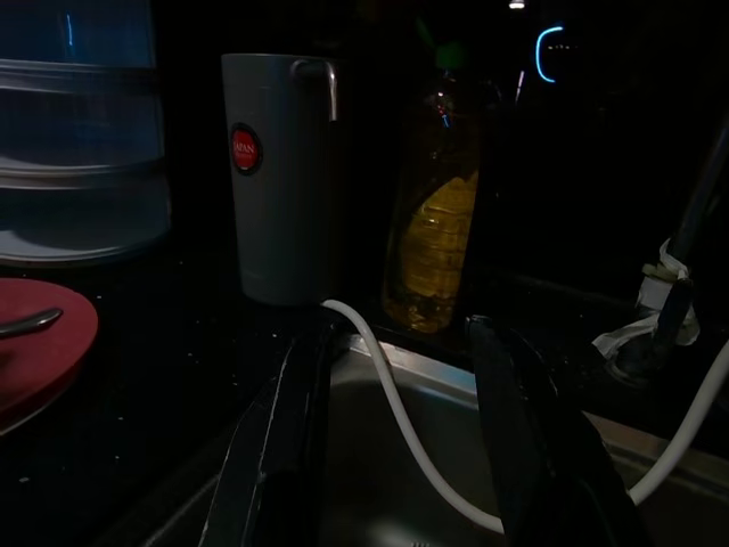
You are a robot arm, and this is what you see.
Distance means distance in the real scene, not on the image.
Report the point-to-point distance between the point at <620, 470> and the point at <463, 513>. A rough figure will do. Approx. 13 centimeters.
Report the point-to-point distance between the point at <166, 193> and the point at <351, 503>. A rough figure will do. Approx. 43 centimeters.
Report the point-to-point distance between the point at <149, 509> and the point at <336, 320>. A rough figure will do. Approx. 24 centimeters.
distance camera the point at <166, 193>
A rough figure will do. Approx. 60 centimeters.
